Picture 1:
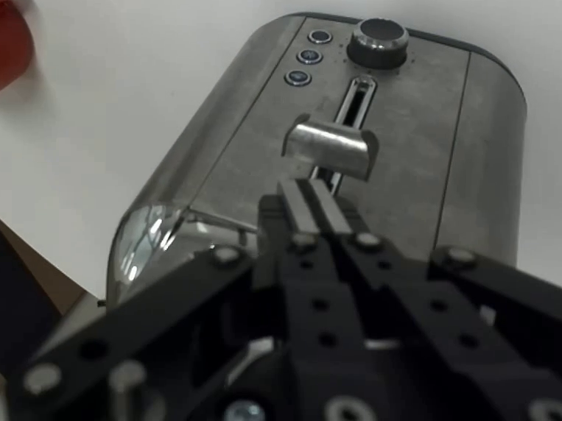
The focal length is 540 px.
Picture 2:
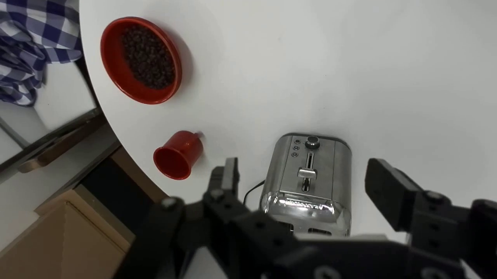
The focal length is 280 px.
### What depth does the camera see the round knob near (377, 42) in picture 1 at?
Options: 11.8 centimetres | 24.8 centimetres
24.8 centimetres

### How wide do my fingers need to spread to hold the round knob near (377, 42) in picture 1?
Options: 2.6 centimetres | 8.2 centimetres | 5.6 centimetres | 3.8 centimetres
2.6 centimetres

